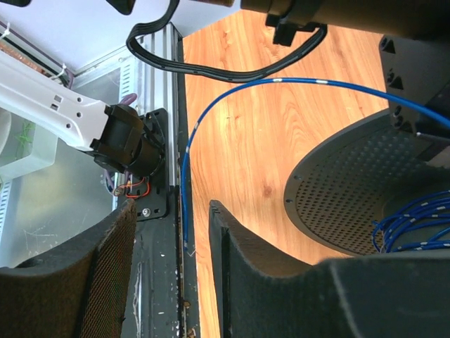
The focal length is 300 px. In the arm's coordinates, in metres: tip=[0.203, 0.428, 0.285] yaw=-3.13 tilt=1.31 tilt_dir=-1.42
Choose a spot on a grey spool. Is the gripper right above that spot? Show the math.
Grey spool: pixel (361, 175)
Spot straight below the gripper: (286, 262)
Gap right in the image ≈ 0.085 m
Gap up in the image ≈ 0.016 m
Image right, in the arm's axes = (cos(yaw), sin(yaw)) = (cos(-3.13), sin(-3.13)) = (-1.000, -0.012)
Image up, in the arm's axes = (-sin(yaw), cos(yaw)) = (0.012, -1.000)
Move = gap right × image right + gap up × image up = 0.085 × (-1.000, -0.012) + 0.016 × (0.012, -1.000) = (-0.085, -0.017) m
New position = tip + move = (0.203, 0.428) + (-0.085, -0.017) = (0.118, 0.411) m
Length of the move = √((-0.085)² + (-0.017)²) = 0.087 m
Lined up (within 0.02 m)? 0.087 ≥ 0.02, so no
